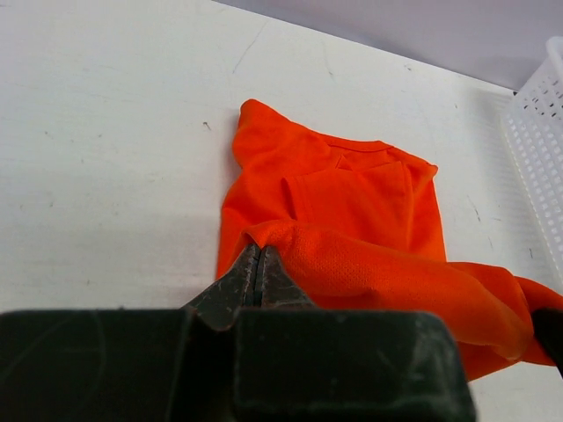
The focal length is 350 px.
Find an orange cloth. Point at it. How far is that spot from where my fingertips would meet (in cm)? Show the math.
Where the fingertips would meet: pixel (262, 253), depth ≈ 14.9 cm
Orange cloth: pixel (347, 208), depth ≈ 31.9 cm
Forward = object depth - fingertip depth = 31.9 - 14.9 = 17.0 cm
Right of the fingertips ≈ 7.2 cm
Down from the fingertips ≈ -2.2 cm
Total distance = √(forward² + right² + down²) = √(17.0² + 7.2² + (-2.2)²) = 18.6 cm
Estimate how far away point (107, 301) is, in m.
0.234
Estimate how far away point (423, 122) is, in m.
0.428
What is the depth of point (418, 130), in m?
0.419
